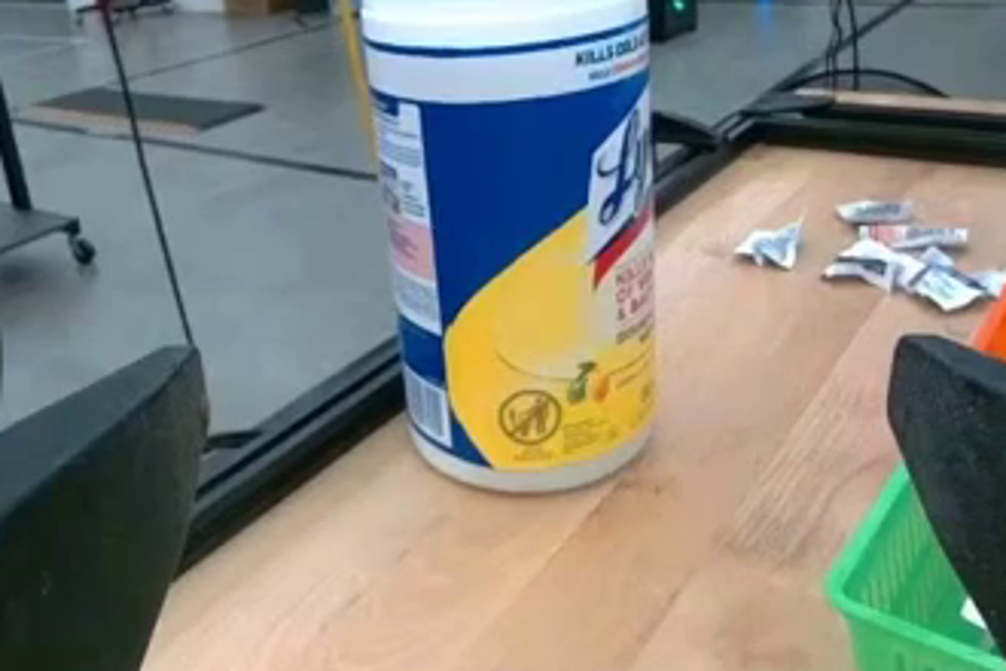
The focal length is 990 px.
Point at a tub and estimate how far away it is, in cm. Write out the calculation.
Pixel: (519, 193)
Endpoints: (387, 213), (649, 200)
Size in pixels = sqrt((649 - 387)**2 + (213 - 200)**2) = 262 px
True size ~ 9.3 cm
Depth = focal length * true size / size in pixels = 990 * 9.3 / 262 = 35.1 cm
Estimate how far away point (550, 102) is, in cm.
31.9
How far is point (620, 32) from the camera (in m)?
0.33
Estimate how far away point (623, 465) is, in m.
0.39
